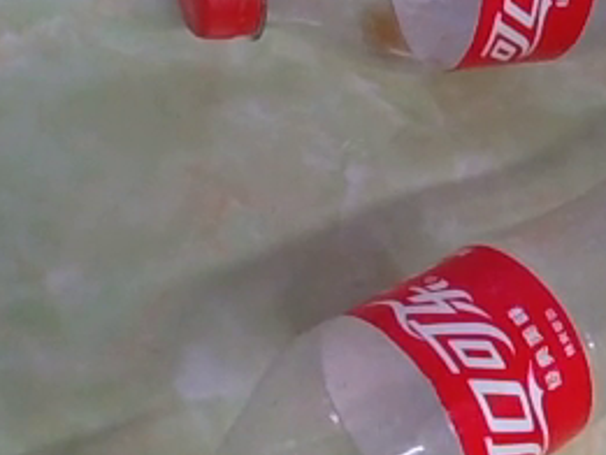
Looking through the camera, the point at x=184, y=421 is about 25.7 centimeters away.
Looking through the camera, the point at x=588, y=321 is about 23.3 centimeters away.
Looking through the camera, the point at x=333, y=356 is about 22.0 centimeters away.
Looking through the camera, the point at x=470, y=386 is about 21.2 centimeters away.
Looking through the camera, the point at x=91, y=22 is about 30.6 centimeters away.
